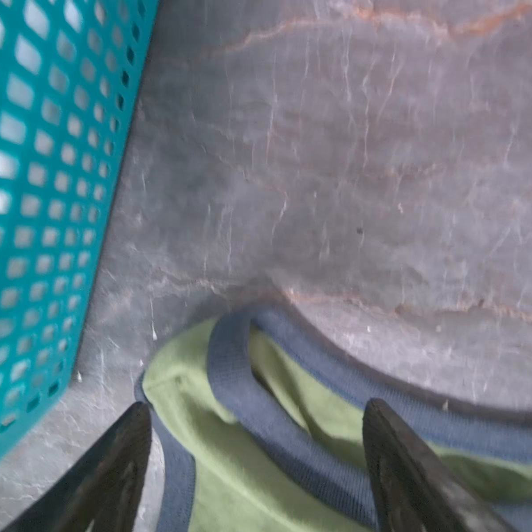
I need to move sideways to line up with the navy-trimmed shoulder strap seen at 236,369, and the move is 0.3 in left.
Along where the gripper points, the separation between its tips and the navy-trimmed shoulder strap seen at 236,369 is 1.4 in.
